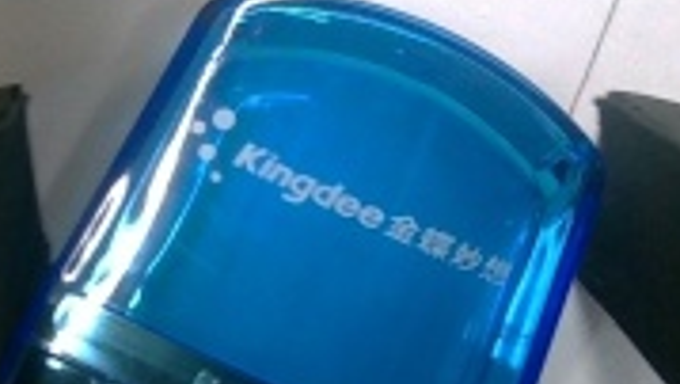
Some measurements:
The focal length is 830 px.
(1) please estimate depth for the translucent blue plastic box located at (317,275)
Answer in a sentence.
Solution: The camera is separated from the translucent blue plastic box located at (317,275) by 0.083 m.
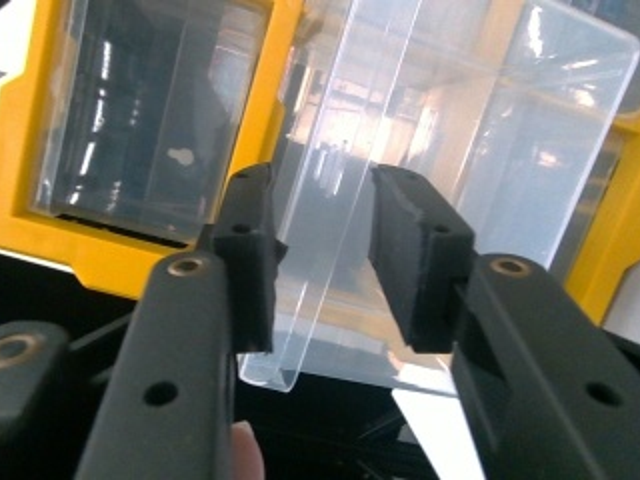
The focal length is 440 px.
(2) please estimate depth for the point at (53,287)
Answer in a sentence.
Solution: The camera is separated from the point at (53,287) by 1.110 m.
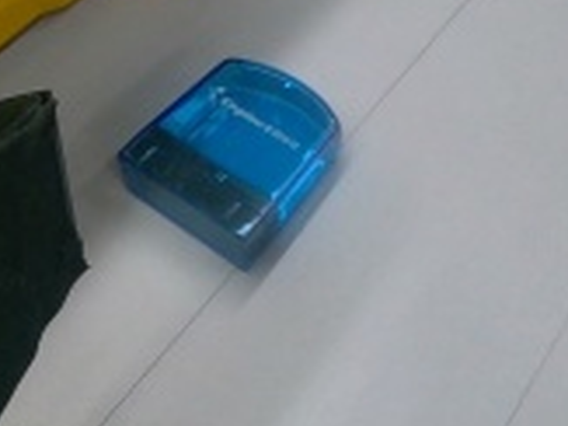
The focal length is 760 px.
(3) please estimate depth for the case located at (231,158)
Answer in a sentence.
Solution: The camera is separated from the case located at (231,158) by 0.233 m.
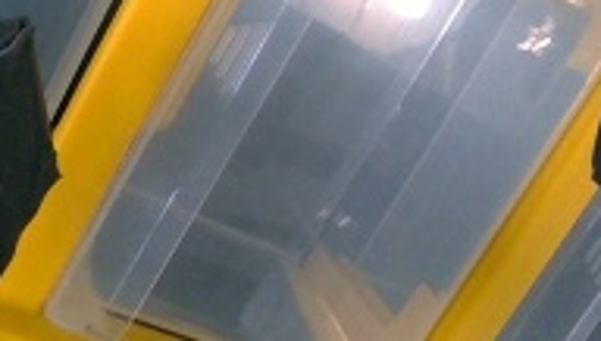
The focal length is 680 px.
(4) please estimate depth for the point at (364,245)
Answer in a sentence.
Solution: The camera is separated from the point at (364,245) by 0.145 m.
